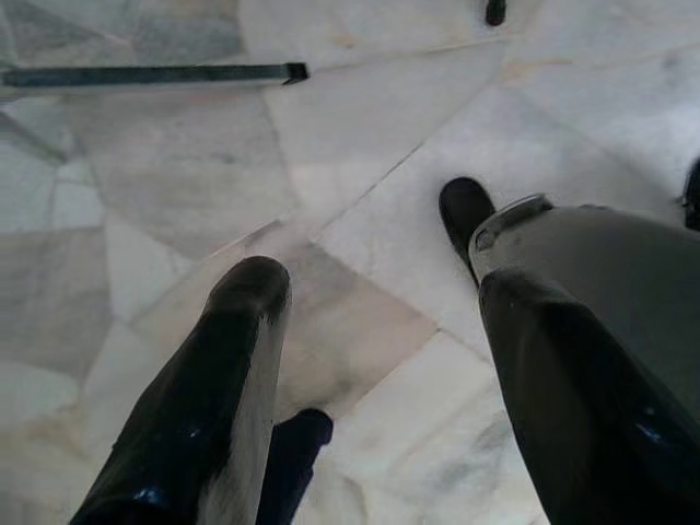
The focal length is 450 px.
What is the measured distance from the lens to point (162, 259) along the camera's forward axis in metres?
0.714

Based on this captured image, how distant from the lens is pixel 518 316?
0.083 m

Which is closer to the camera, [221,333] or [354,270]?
[221,333]

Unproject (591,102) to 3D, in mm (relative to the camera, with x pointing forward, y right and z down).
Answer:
(571, 305, -206)

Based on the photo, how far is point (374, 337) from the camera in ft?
2.225

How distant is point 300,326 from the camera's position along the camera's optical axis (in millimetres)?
696

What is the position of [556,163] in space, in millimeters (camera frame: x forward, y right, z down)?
(592, 268, -131)

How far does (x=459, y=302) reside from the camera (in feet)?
2.120

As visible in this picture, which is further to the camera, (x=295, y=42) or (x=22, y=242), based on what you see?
(x=22, y=242)

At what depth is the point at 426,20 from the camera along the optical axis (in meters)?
0.579

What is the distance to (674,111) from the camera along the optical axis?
0.560 metres

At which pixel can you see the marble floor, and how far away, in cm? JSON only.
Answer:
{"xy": [361, 98], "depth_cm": 61.2}

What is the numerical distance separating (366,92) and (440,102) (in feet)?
0.330

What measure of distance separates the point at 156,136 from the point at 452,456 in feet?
2.214

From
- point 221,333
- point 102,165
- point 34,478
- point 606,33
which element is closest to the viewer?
point 221,333

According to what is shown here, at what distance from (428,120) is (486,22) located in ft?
0.458

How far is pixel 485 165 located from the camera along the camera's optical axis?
60.6 centimetres

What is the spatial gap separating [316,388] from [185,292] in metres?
0.263
